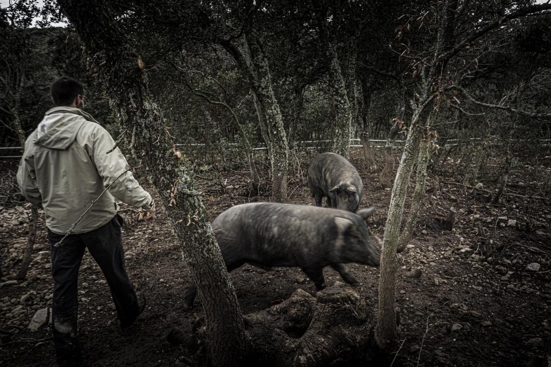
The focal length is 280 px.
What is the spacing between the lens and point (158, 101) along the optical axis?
25.8 feet

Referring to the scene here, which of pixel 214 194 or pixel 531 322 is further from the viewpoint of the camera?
pixel 214 194

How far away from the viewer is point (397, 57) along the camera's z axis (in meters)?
9.78

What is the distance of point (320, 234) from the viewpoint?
11.9 ft

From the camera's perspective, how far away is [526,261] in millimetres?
4207

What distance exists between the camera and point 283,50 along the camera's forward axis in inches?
345

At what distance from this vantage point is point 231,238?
360 cm

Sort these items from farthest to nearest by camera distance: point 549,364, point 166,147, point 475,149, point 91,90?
point 91,90, point 475,149, point 549,364, point 166,147

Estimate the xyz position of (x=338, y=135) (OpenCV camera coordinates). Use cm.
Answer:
(167, -128, 746)

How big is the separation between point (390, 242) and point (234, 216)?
80.2 inches

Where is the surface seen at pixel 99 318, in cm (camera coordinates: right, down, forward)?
(-212, 162, 338)

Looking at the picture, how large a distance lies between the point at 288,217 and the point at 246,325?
151cm

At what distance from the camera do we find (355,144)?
1597cm

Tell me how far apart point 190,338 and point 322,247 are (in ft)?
5.88

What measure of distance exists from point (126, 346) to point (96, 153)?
6.52ft

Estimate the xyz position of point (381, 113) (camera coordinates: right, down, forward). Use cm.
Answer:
(748, -498, 1992)

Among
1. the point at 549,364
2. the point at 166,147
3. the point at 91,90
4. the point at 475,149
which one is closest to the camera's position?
the point at 166,147

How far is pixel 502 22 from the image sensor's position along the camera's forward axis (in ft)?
5.81

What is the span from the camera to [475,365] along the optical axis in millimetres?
2490

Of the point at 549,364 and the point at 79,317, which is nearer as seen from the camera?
the point at 549,364

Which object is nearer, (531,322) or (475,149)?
(531,322)

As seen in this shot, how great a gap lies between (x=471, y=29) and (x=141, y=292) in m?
4.79

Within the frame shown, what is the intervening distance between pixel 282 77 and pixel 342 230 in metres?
7.06
